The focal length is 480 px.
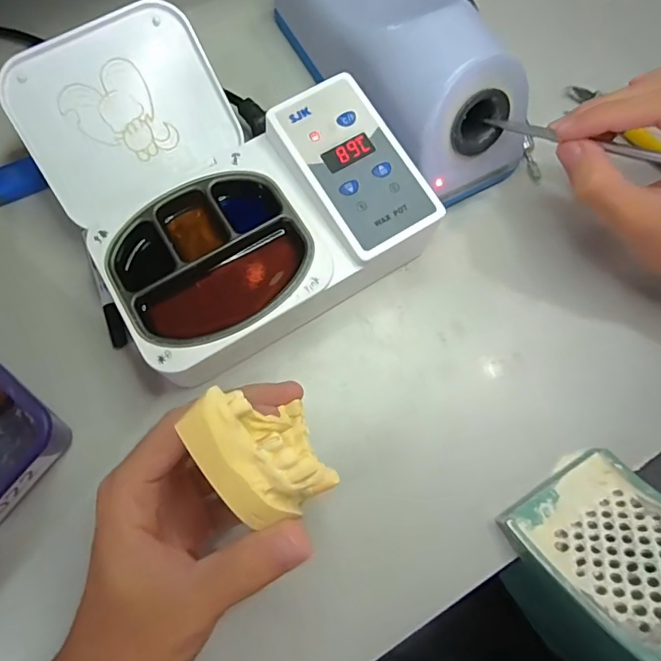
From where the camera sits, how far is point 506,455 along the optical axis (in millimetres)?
310

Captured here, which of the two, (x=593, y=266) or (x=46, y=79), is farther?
(x=593, y=266)

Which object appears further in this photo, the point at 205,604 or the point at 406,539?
the point at 406,539

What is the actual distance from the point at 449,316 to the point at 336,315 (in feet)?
0.238

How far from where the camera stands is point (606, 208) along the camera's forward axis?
273 mm

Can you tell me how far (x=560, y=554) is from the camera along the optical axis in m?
0.275

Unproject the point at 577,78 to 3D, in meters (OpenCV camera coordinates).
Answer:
(0.372, -0.389, 0.752)

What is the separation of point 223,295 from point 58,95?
0.523 ft

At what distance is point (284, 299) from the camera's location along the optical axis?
26.2 centimetres

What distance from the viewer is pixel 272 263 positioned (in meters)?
0.283

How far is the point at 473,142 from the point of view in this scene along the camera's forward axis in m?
0.298

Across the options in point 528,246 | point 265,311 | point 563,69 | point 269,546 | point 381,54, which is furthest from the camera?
point 563,69

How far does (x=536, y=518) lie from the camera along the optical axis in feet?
0.945

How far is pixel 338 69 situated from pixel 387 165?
0.307 feet

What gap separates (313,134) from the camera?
0.273 meters

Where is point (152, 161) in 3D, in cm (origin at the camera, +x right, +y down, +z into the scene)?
(-11.5, -11.0, 29.1)

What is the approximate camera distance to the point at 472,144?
0.298 metres

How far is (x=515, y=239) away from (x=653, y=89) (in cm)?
11.6

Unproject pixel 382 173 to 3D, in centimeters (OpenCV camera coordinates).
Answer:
(2.9, -9.2, 27.6)

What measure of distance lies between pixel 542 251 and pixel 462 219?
58mm

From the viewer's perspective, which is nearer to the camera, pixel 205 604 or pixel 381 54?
pixel 205 604

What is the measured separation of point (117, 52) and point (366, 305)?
224mm

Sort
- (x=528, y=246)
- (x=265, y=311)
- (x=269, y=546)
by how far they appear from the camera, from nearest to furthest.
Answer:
(x=269, y=546) < (x=265, y=311) < (x=528, y=246)
